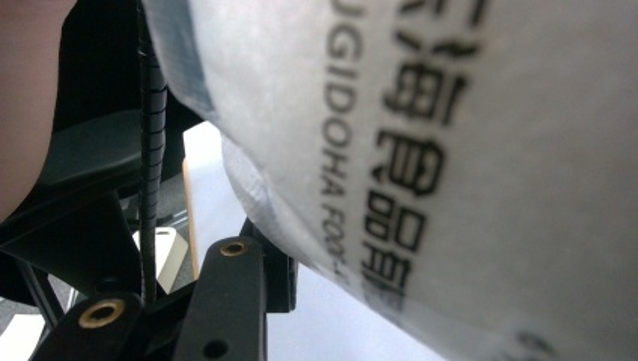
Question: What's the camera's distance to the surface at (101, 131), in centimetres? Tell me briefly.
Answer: Looks like 27 centimetres.

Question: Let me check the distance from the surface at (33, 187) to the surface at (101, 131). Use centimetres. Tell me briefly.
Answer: Straight line: 6 centimetres.

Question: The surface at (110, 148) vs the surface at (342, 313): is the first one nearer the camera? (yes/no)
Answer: no

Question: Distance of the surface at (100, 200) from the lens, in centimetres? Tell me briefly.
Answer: Approximately 26 centimetres.

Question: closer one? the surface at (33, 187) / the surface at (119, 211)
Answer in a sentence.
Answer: The surface at (33, 187) is in front.

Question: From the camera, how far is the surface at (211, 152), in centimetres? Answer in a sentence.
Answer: I'd say 35 centimetres.

